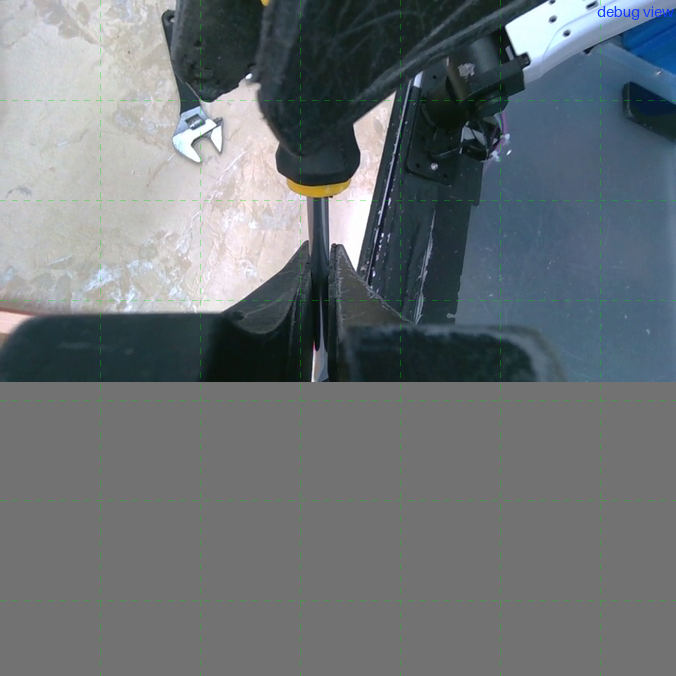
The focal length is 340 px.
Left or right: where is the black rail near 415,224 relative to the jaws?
right
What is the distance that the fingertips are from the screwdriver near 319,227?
4.6 cm
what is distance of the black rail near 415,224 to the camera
42.2 cm
